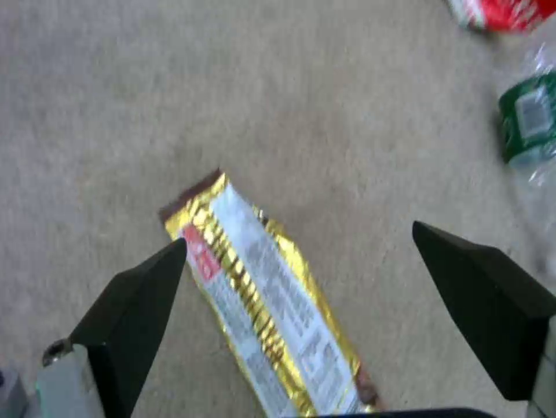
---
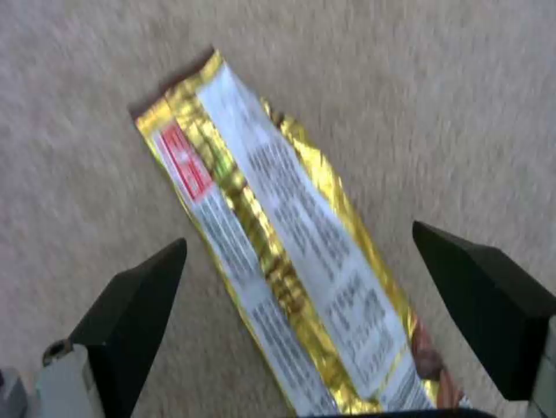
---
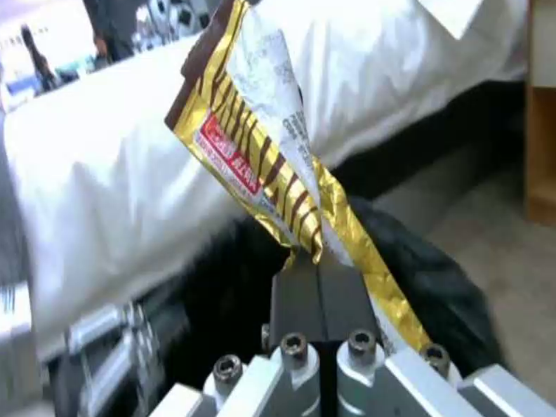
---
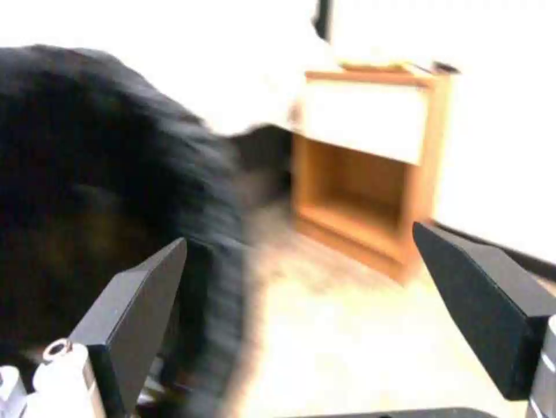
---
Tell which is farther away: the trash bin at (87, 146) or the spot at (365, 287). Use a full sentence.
Ranking the trash bin at (87, 146) and the spot at (365, 287) by depth, the farther comes out as the spot at (365, 287).
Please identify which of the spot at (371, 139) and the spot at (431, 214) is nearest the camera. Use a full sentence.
When the spot at (371, 139) and the spot at (431, 214) are compared by distance to the camera, the closer is the spot at (371, 139).
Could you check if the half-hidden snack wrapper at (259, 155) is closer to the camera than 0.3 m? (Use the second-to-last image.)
yes
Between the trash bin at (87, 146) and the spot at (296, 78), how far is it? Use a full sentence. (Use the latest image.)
Taking depth into account, the spot at (296, 78) and the trash bin at (87, 146) are 0.789 m apart.
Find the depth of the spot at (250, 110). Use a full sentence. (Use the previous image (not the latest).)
Looking through the camera, the spot at (250, 110) is about 0.148 m away.
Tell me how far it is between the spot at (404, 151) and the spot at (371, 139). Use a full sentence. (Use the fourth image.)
The distance separating the spot at (404, 151) and the spot at (371, 139) is roughly 0.092 m.
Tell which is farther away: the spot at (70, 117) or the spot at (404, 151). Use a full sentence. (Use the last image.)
Of the spot at (70, 117) and the spot at (404, 151), the camera is farther from the spot at (404, 151).
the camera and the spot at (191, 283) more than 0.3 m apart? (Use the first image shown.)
no
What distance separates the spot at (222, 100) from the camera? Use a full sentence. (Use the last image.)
The estimated depth of the spot at (222, 100) from the camera is 0.723 m.
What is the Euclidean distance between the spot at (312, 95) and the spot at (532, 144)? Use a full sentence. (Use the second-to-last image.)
From the spot at (312, 95) to the spot at (532, 144) it is 0.598 m.
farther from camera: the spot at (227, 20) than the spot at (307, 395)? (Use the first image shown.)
yes
